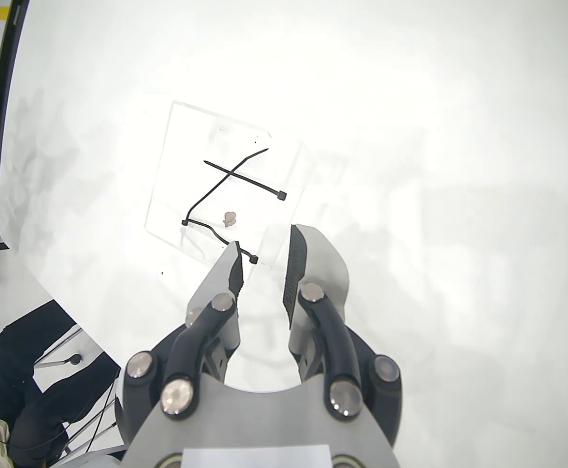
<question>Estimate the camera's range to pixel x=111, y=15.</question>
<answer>200 millimetres.</answer>
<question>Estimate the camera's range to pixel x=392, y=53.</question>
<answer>139 millimetres.</answer>
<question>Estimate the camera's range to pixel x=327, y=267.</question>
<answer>91 millimetres.</answer>
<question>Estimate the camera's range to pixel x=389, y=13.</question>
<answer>136 millimetres.</answer>
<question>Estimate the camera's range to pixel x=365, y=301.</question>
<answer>162 millimetres.</answer>
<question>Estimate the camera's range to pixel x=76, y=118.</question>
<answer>228 millimetres.</answer>
